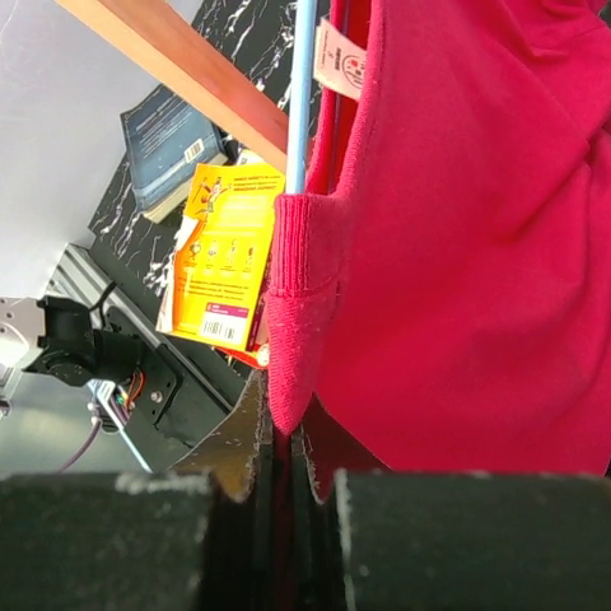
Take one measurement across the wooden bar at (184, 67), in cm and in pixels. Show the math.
Physical span ≈ 2.5 cm
Endpoints: (170, 87), (205, 40)
Span in pixels = √((205 - 170)² + (87 - 40)²) = 59 px
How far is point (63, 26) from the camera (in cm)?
69.1
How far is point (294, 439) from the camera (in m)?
0.096
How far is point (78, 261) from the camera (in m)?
0.818
